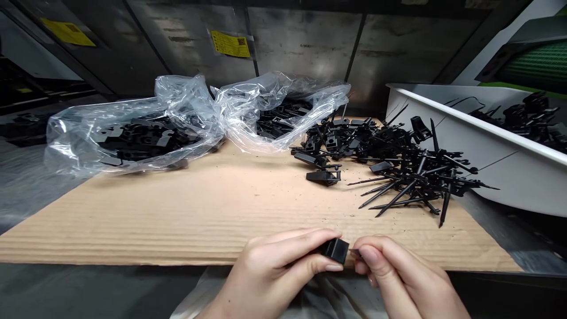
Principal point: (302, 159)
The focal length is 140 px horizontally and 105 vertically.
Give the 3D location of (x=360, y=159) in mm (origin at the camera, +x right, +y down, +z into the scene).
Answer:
(109, 1, 267)

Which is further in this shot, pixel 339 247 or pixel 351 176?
pixel 351 176

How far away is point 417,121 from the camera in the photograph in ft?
0.77

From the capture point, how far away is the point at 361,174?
0.806 feet

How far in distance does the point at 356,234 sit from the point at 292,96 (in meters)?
0.45

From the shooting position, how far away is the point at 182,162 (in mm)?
230

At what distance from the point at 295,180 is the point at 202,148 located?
16.0 centimetres

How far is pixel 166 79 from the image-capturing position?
269 millimetres

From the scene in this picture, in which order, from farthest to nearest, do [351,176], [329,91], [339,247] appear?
[329,91] > [351,176] > [339,247]

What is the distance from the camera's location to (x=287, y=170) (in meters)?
0.25

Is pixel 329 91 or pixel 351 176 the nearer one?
pixel 351 176

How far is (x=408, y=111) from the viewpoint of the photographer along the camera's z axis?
330mm

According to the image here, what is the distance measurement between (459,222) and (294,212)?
0.719 ft

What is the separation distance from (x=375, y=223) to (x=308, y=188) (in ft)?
0.34

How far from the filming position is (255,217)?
17.6 centimetres

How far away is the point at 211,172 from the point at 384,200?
10.93 inches

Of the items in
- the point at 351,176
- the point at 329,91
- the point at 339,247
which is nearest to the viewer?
the point at 339,247

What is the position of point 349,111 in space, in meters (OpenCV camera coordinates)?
(0.178, -0.244, 0.537)

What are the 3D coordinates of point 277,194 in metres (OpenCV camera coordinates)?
(-0.038, 0.068, 0.206)

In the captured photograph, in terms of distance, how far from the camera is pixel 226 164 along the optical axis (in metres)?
0.25

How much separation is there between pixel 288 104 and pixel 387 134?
28.1 centimetres

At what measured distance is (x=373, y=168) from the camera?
23.6cm
